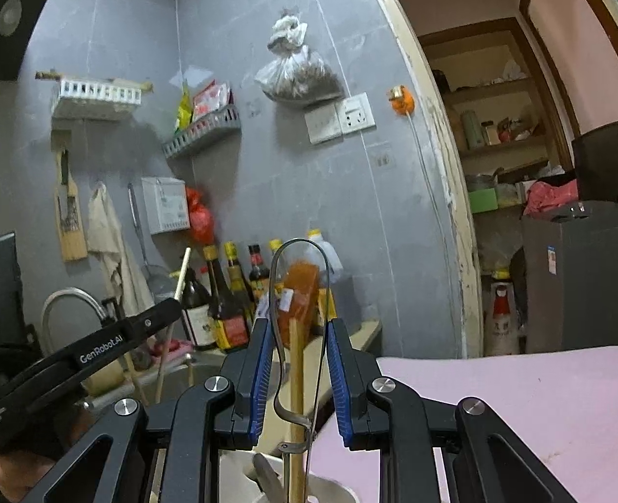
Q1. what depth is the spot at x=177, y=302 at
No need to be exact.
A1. 22 centimeters

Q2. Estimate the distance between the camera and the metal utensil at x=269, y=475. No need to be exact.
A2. 15 centimeters

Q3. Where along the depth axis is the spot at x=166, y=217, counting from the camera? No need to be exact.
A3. 76 centimeters

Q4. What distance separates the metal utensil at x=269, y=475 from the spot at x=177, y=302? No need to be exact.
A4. 15 centimeters

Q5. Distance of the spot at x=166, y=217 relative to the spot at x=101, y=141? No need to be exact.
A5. 30 centimeters

